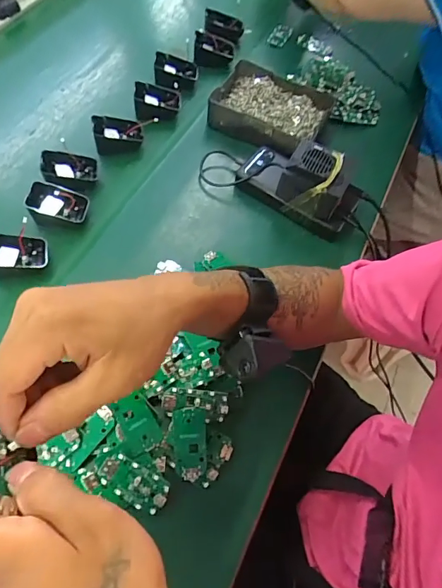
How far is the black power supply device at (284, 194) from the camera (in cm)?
55.5
